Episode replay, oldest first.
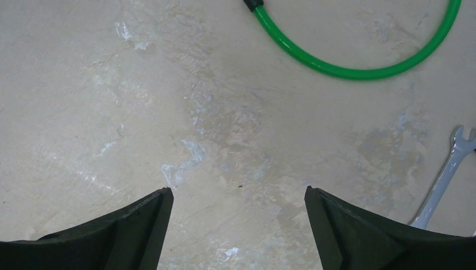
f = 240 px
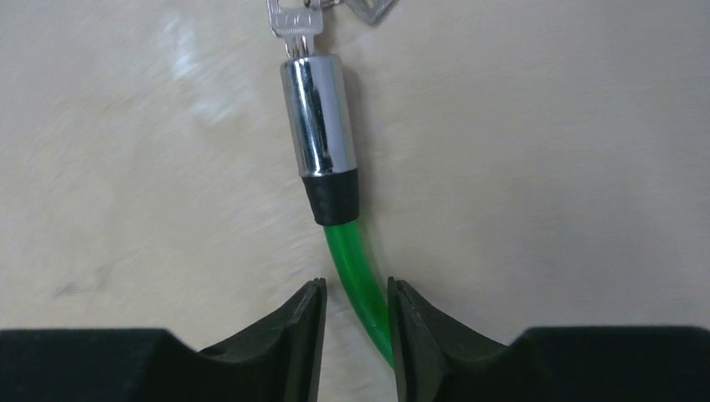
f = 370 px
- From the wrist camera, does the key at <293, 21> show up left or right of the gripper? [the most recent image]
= left
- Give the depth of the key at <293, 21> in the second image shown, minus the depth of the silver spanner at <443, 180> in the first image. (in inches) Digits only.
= -6.6
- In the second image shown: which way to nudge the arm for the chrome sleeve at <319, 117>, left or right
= left
